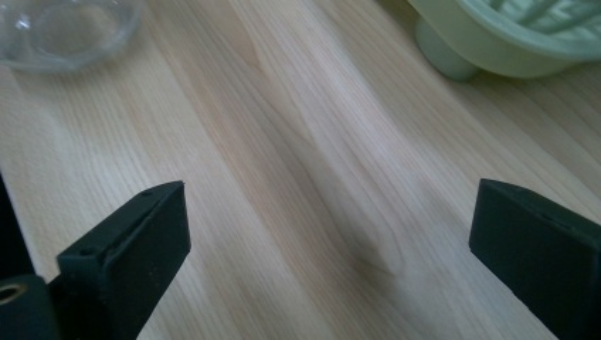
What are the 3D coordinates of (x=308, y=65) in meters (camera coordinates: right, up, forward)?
(0.005, 0.054, 0.159)

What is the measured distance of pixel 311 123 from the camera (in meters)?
0.147

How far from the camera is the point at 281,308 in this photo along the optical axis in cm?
11.7

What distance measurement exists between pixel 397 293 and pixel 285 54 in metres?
0.125

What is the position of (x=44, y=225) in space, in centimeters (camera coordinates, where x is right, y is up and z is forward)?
(-10.2, -2.2, 12.2)

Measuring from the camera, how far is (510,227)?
0.248ft

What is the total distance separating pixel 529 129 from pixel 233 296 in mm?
160

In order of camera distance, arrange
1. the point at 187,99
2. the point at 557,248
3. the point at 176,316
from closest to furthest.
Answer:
the point at 557,248 < the point at 176,316 < the point at 187,99

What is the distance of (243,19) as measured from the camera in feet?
0.553

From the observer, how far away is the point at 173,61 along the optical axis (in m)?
0.155

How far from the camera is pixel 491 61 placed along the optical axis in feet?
0.437

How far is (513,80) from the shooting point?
16.3 cm

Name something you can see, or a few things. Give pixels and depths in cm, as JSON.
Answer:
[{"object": "bowl", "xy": [61, 33], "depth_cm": 15.6}]

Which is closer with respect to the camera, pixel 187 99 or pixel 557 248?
pixel 557 248

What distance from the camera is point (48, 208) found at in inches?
4.92

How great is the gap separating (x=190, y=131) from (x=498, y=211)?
0.402ft

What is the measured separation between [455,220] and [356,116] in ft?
0.211

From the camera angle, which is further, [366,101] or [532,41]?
[366,101]
